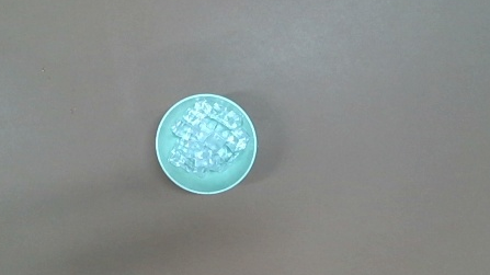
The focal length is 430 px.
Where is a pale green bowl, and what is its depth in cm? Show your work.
Pixel: (167, 169)
Opposite edges: (155, 144), (257, 144)
Size in pixels = 257 - 155 = 102 px
True size: about 13.6 cm
Depth = focal length * true size / size in pixels = 430 * 13.6 / 102 = 57.3 cm
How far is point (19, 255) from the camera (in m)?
0.64
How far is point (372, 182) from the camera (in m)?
0.63
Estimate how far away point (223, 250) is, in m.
0.64
